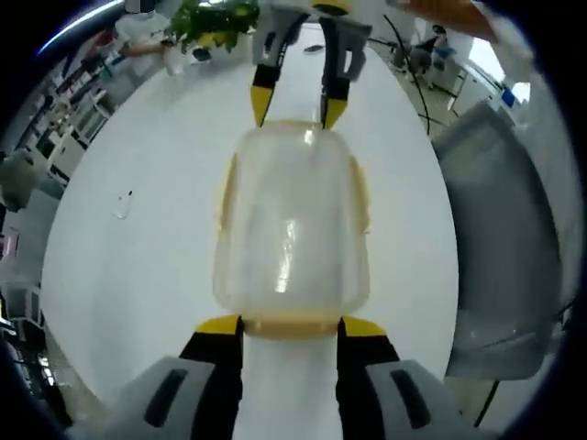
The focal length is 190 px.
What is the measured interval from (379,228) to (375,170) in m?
0.10

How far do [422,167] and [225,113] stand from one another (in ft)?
1.33

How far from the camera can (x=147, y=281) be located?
22.4 cm

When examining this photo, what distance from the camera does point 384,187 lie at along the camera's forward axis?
0.851 ft

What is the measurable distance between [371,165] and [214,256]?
26.6cm

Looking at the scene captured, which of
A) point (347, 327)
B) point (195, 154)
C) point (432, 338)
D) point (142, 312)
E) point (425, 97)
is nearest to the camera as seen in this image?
point (347, 327)

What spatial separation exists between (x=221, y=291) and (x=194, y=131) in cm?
32.3

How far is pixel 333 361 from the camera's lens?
0.595 ft

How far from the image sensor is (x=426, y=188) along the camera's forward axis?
25.6 cm

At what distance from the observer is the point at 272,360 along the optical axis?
0.19 metres

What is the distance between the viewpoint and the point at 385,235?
233 mm

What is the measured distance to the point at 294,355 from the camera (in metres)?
0.19

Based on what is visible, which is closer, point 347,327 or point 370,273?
point 347,327

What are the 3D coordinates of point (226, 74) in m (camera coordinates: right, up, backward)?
(-0.202, 0.480, -0.441)

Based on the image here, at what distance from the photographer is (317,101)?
1.131 feet

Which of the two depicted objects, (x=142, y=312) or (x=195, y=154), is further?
(x=195, y=154)

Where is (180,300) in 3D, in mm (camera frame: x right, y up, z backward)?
(-147, -96, -215)
